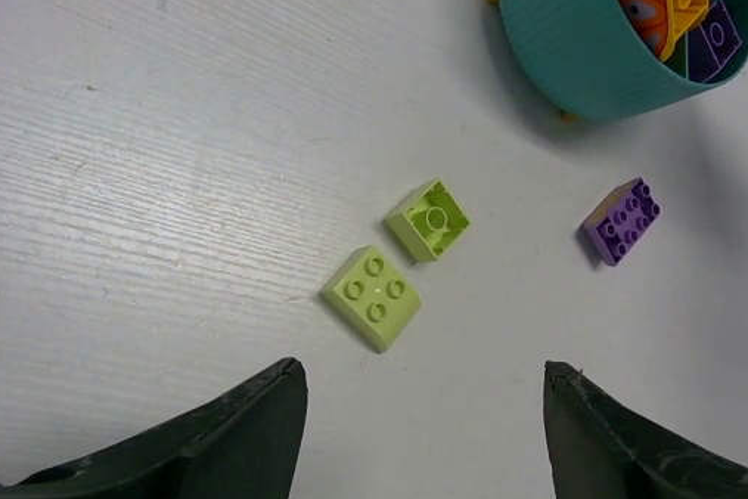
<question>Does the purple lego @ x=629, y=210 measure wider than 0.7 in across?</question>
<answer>yes</answer>
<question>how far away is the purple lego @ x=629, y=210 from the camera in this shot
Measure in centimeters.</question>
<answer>39.4 cm</answer>
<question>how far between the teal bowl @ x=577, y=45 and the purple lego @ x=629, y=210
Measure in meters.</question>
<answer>0.126 m</answer>
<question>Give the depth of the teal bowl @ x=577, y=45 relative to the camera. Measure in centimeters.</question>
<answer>30.8 cm</answer>
